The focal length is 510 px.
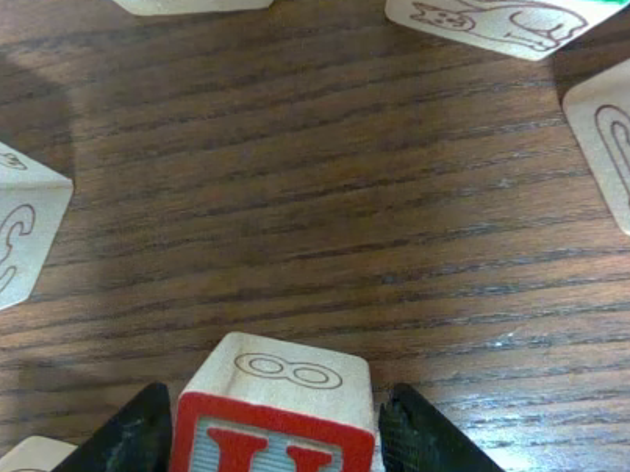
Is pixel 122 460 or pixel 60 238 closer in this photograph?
pixel 122 460

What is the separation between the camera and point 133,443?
73 mm

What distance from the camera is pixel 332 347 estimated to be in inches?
4.10

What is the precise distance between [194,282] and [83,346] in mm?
30

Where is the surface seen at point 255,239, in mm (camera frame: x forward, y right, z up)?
(103, -12, -1)

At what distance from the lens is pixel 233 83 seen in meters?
0.10

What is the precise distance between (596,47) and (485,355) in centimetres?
6.0

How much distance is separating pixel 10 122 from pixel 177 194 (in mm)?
40

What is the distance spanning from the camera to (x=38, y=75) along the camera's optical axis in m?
0.10

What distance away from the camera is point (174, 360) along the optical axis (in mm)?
107

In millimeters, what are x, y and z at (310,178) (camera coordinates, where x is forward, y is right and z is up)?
(101, -1, 11)

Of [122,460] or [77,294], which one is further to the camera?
[77,294]

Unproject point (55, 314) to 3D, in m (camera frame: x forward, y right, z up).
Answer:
(0.107, -0.057, -0.017)

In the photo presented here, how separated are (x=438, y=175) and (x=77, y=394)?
0.296 ft

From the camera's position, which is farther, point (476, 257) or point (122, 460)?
point (476, 257)

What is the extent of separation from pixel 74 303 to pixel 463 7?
9.4cm

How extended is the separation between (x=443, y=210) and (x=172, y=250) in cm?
5.5

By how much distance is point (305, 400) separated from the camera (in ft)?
0.26

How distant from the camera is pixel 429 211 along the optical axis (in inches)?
3.94

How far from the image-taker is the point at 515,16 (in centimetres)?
7.8

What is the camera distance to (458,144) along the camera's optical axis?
98mm
